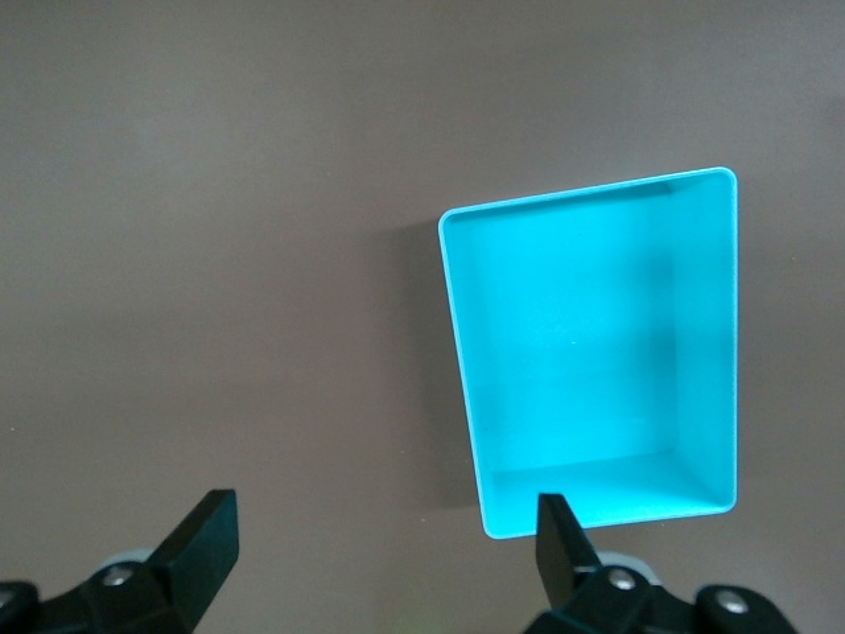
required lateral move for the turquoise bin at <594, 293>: Right
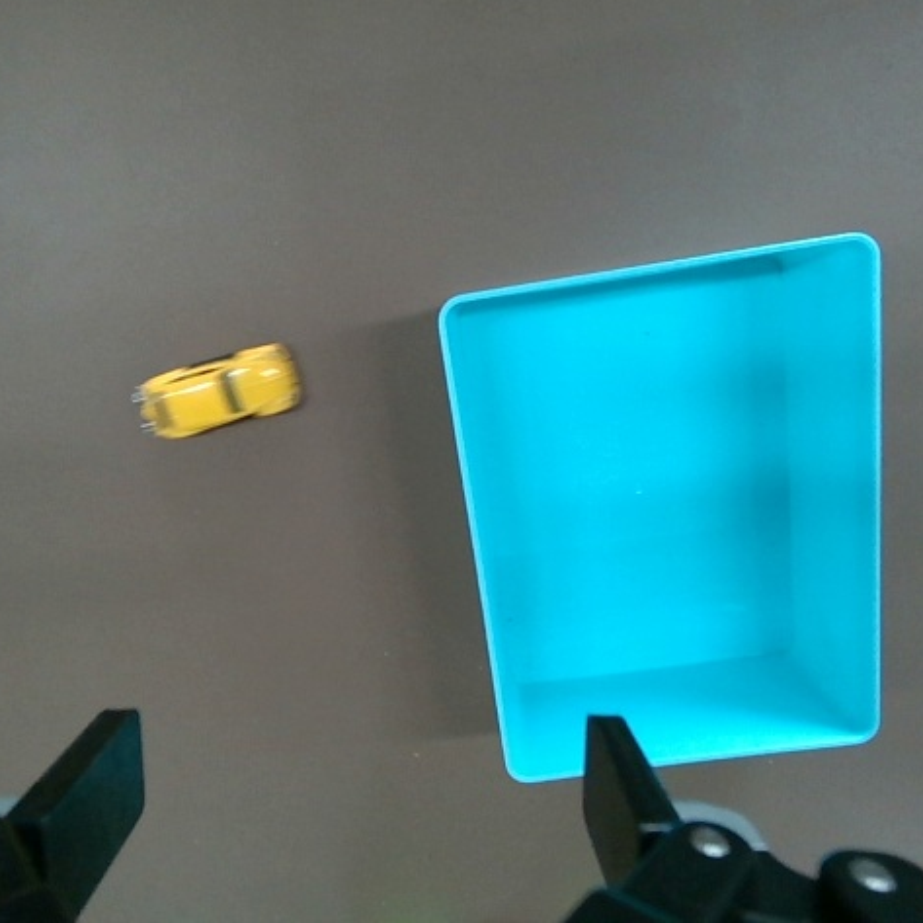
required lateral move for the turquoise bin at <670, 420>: Right
